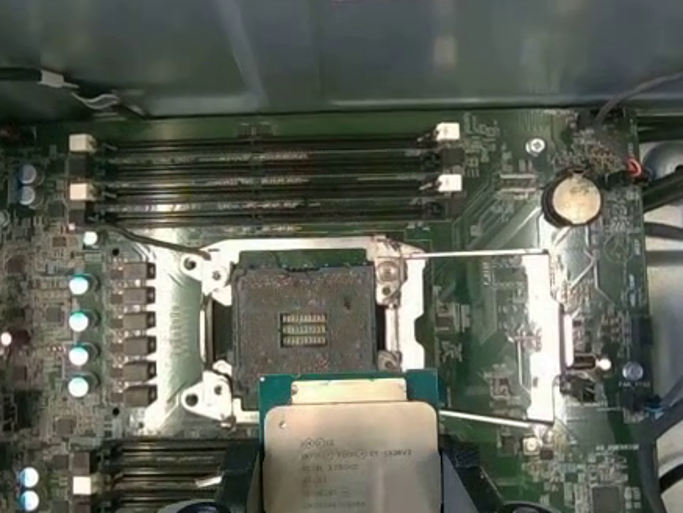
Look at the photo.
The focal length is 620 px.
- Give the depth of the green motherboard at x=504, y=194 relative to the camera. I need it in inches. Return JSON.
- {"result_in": 10.4}
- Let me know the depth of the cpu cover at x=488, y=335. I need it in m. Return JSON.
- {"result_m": 0.261}
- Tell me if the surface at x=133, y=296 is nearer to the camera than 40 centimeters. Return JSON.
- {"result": true}
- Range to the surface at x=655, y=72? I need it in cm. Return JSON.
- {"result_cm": 22.9}
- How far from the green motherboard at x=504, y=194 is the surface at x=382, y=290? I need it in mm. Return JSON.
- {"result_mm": 66}
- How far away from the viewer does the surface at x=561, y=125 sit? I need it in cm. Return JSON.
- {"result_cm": 26.5}
